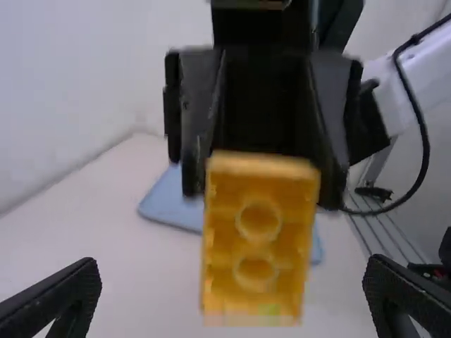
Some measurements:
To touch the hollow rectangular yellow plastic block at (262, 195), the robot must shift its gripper 8mm right, 33mm up and 4mm back.
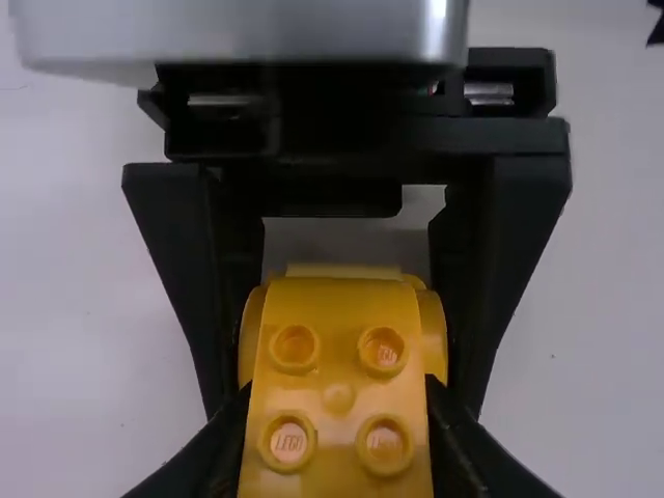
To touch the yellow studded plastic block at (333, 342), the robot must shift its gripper 2mm left, 18mm up and 2mm back.
